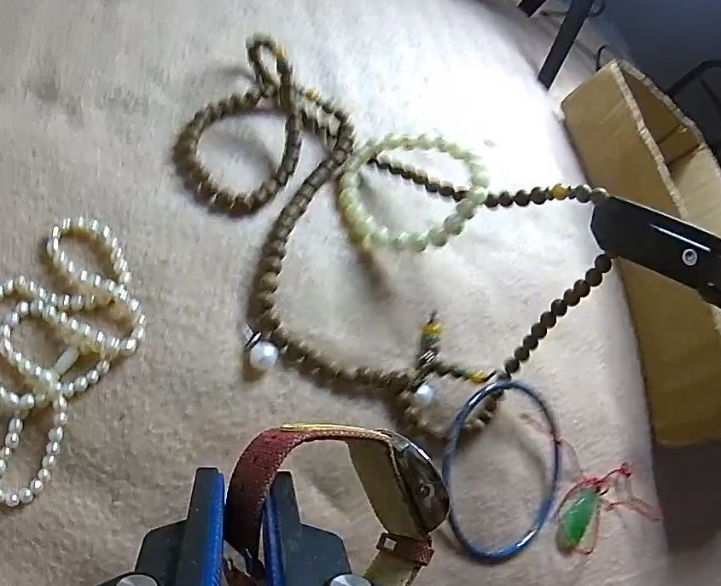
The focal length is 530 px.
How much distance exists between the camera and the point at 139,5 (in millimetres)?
213

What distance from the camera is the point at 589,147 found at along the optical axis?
341 mm

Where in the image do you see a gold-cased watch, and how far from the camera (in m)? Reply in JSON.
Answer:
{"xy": [396, 489], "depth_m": 0.128}

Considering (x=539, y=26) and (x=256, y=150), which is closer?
(x=256, y=150)

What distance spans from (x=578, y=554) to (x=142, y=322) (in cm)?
21.6

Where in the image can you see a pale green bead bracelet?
(413, 190)

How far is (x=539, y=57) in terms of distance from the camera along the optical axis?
0.42 meters

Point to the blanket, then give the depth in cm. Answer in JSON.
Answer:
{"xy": [289, 241], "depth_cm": 19.5}

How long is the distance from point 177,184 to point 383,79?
144 millimetres

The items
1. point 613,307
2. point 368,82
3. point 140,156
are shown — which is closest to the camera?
point 140,156

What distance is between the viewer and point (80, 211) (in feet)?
0.52

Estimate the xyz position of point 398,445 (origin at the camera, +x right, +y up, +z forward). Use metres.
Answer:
(0.010, -0.036, 0.124)

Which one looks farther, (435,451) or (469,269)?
(469,269)

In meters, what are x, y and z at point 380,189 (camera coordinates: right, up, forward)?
(0.010, 0.045, 0.231)

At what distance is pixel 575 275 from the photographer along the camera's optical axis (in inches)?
11.29

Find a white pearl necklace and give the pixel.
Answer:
[50,344]

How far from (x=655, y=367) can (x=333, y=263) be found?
21.2cm

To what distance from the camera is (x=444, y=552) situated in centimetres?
17.6

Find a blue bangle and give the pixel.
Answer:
(502,472)

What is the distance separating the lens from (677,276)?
149 mm

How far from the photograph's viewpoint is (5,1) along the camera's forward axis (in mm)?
178

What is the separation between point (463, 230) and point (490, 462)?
0.351 ft
